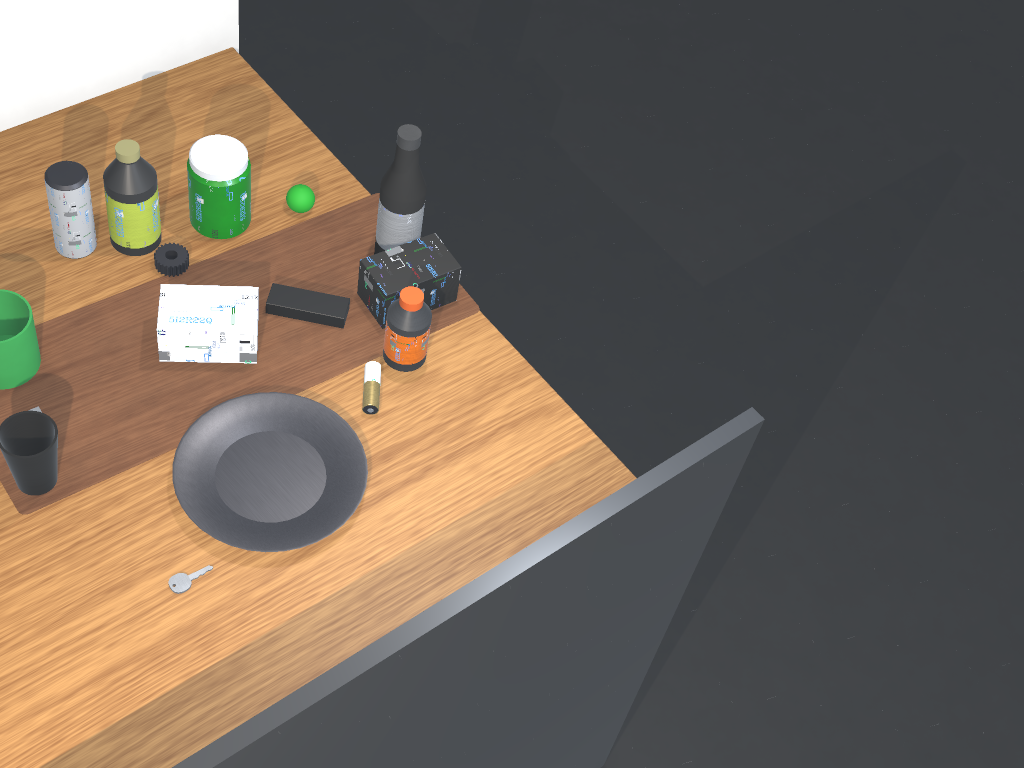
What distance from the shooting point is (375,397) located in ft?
5.931

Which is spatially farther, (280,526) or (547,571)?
(280,526)

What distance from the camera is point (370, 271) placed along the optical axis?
1870 millimetres

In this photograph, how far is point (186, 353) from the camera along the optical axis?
1.811 metres

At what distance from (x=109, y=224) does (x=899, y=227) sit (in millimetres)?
1877

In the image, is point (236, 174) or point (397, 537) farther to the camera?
point (236, 174)

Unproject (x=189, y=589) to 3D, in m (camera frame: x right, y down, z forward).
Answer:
(-0.365, 0.232, 1.631)

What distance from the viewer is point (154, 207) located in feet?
6.156

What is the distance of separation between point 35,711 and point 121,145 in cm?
70.8

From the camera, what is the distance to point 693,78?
11.084ft

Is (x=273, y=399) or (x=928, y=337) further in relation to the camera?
(x=928, y=337)

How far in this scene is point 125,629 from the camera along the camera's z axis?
5.219ft

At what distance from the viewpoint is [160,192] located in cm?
199.7

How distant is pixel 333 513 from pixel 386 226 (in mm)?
413

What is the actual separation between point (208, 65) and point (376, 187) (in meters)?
0.868

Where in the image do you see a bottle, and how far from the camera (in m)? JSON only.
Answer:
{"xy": [407, 331], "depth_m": 1.800}

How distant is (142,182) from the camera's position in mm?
1833

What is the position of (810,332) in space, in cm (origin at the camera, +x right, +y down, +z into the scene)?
(60.7, -10.5, 293.5)
